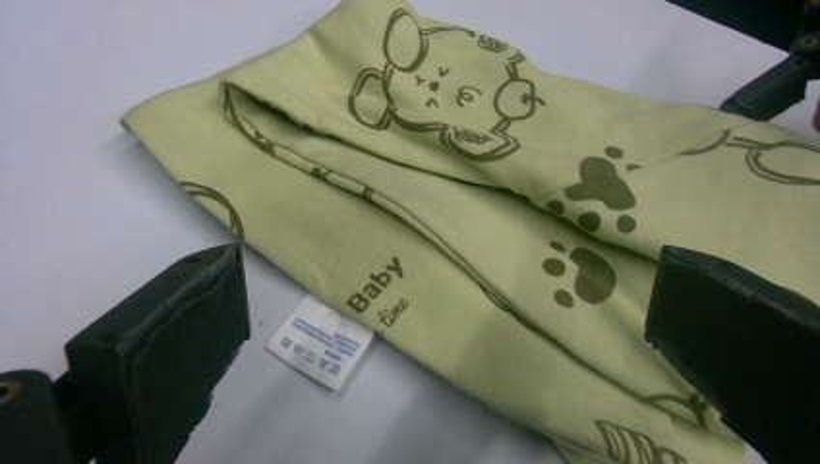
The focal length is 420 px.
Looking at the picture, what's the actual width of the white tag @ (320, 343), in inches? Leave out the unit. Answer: 1.0
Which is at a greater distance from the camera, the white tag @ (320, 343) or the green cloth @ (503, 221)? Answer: green cloth
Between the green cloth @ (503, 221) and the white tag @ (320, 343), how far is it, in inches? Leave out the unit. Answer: 3.0
